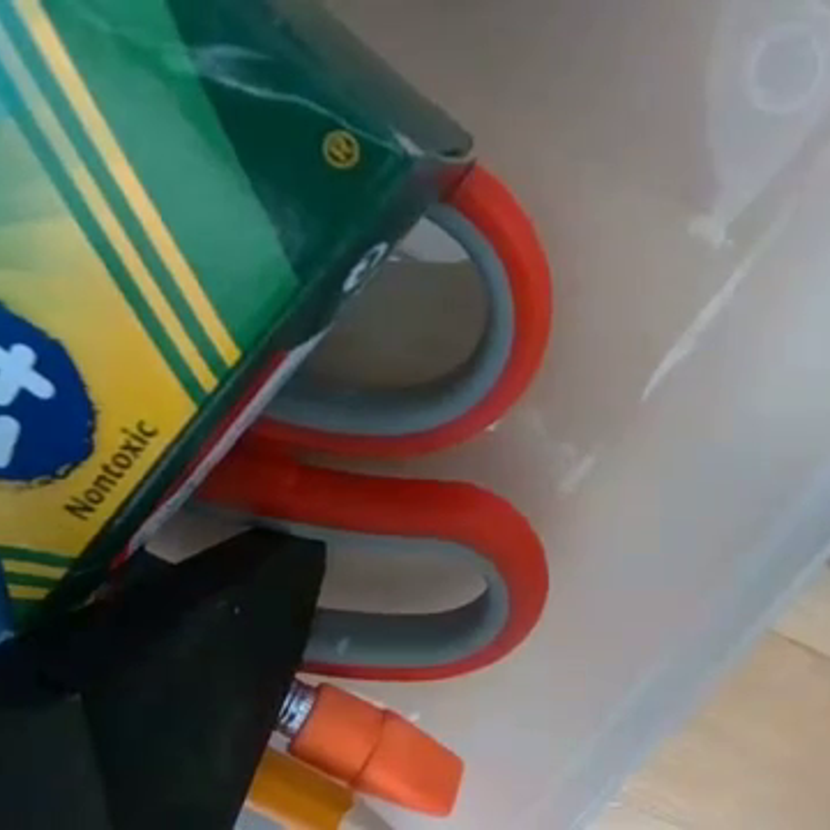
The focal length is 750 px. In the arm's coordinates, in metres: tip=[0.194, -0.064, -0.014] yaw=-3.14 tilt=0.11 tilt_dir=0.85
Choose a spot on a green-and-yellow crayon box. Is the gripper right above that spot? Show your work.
Green-and-yellow crayon box: pixel (28, 346)
Where the gripper would land: (587, 547)
Offset right in the picture ≈ -0.049 m
Offset up in the picture ≈ 0.043 m
Picture right, in the arm's axes = (cos(yaw), sin(yaw)) = (cos(-3.14), sin(-3.14)) = (-1.000, -0.002)
Picture up, in the arm's axes = (-sin(yaw), cos(yaw)) = (0.002, -1.000)
Move = offset right × picture right + offset up × picture up = -0.049 × (-1.000, -0.002) + 0.043 × (0.002, -1.000) = (0.049, -0.043) m
Goal = tip + move = (0.194, -0.064) + (0.049, -0.043) = (0.243, -0.107) m
Length of the move = √(0.049² + (-0.043)²) = 0.065 m
Lined up (within 0.02 m)? 0.065 ≥ 0.02, so no
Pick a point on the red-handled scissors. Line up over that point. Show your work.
Red-handled scissors: pixel (457, 506)
Where the gripper would land: (587, 547)
Offset right in the picture ≈ -0.018 m
Offset up in the picture ≈ 0.011 m
Picture right, in the arm's axes = (cos(yaw), sin(yaw)) = (cos(-3.14), sin(-3.14)) = (-1.000, -0.002)
Picture up, in the arm's axes = (-sin(yaw), cos(yaw)) = (0.002, -1.000)
Move = offset right × picture right + offset up × picture up = -0.018 × (-1.000, -0.002) + 0.011 × (0.002, -1.000) = (0.018, -0.011) m
Goal = tip + move = (0.194, -0.064) + (0.018, -0.011) = (0.212, -0.075) m
Length of the move = √(0.018² + (-0.011)²) = 0.021 m
Lined up before the move (within 0.02 m)? 0.021 ≥ 0.02, so no
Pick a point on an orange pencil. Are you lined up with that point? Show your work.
Orange pencil: pixel (363, 750)
Where the gripper would land: (587, 547)
Offset right in the picture ≈ -0.032 m
Offset up in the picture ≈ -0.026 m
Picture right, in the arm's axes = (cos(yaw), sin(yaw)) = (cos(-3.14), sin(-3.14)) = (-1.000, -0.002)
Picture up, in the arm's axes = (-sin(yaw), cos(yaw)) = (0.002, -1.000)
Move = offset right × picture right + offset up × picture up = -0.032 × (-1.000, -0.002) + (-0.026) × (0.002, -1.000) = (0.032, 0.026) m
Goal = tip + move = (0.194, -0.064) + (0.032, 0.026) = (0.226, -0.038) m
Length of the move = √(0.032² + 0.026²) = 0.041 m
Lined up (within 0.02 m)? 0.041 ≥ 0.02, so no
